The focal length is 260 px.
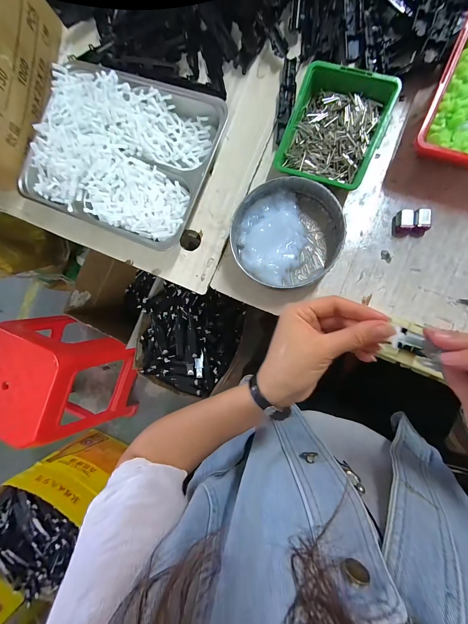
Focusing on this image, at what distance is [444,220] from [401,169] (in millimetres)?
87

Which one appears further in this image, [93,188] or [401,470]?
[93,188]

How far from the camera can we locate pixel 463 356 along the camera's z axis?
183 mm

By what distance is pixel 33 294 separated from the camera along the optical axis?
1324 millimetres

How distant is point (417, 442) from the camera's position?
1.129ft

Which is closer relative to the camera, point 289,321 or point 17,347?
point 289,321

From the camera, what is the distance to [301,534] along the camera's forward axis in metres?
0.187

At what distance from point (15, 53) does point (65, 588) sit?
0.619 metres

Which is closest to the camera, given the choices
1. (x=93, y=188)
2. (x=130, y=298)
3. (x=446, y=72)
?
(x=446, y=72)

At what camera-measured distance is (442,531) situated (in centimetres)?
20.0

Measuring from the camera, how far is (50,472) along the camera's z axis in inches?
33.15

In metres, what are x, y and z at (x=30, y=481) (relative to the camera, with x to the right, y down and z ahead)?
(-0.636, 0.528, 0.802)

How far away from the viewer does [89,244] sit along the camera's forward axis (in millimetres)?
419

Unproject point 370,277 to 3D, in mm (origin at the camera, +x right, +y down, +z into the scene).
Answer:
(180, -45, 341)

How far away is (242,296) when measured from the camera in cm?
37.4

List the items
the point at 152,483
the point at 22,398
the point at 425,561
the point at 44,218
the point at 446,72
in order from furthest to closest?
1. the point at 22,398
2. the point at 44,218
3. the point at 446,72
4. the point at 152,483
5. the point at 425,561

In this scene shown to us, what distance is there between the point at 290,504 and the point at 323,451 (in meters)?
0.079

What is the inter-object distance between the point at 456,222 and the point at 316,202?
17.7cm

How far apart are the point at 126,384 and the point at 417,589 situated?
3.256 ft

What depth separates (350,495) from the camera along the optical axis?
0.212 metres

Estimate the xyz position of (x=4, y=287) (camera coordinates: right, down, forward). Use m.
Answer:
(-1.228, -0.129, 1.380)

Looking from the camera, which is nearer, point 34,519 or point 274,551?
point 274,551

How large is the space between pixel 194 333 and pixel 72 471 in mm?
700
